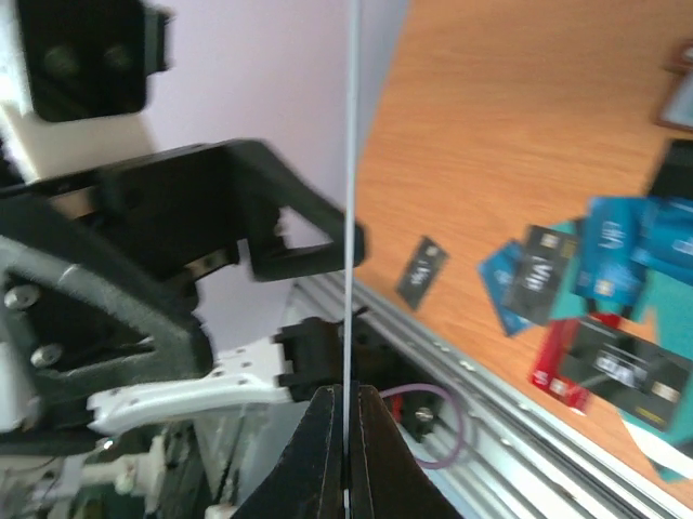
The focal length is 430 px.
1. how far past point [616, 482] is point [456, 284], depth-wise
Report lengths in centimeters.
The gap is 16.3 cm.
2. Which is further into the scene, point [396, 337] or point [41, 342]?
Point [396, 337] is farther.
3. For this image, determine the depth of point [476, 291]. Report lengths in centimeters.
44.8 cm, roughly.
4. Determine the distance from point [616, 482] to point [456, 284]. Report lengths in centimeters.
Best guess: 22.5 cm.
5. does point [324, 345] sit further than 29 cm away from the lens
yes
